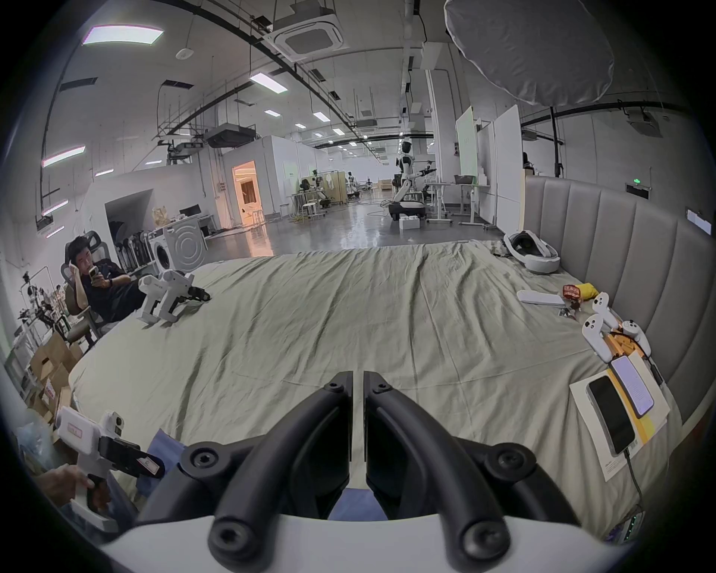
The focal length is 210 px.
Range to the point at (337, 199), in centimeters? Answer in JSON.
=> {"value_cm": 649.8}
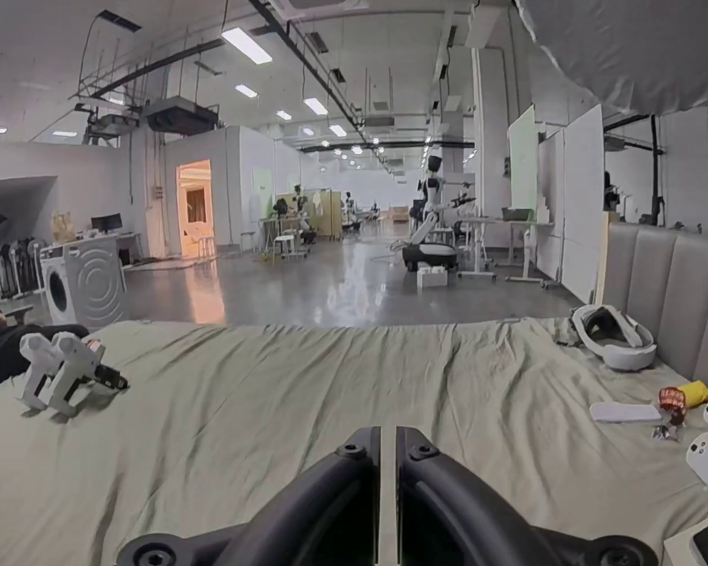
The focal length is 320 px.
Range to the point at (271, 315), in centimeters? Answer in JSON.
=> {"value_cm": 303.0}
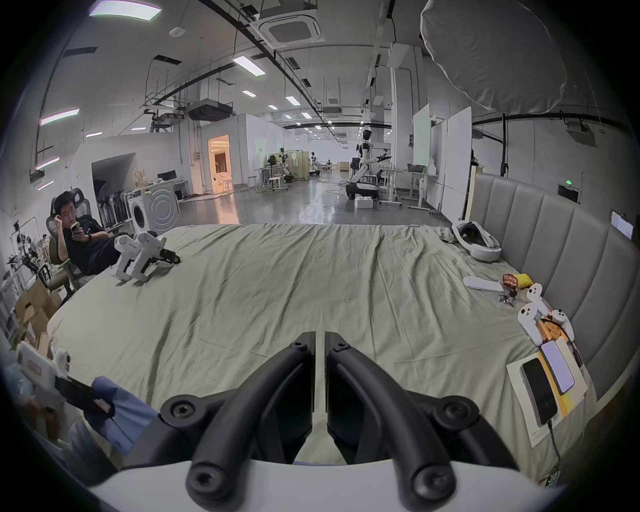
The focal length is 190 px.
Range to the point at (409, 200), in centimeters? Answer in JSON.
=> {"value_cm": 400.7}
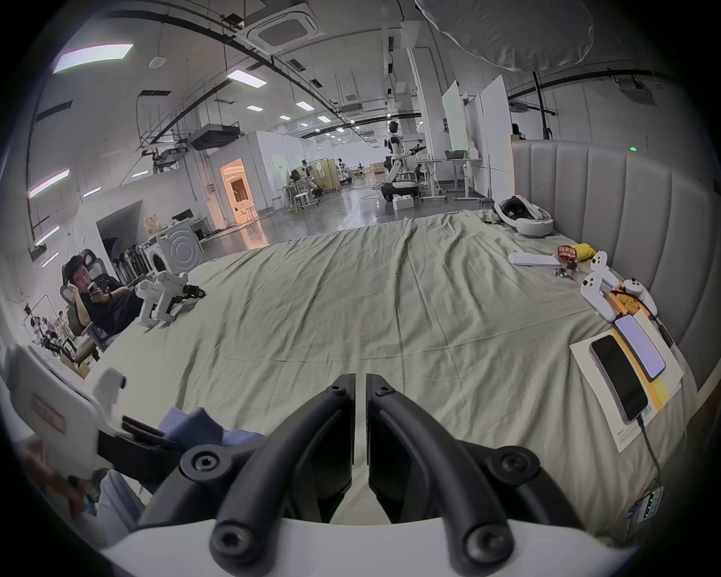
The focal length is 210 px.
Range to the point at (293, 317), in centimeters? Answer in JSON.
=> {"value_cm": 46.7}
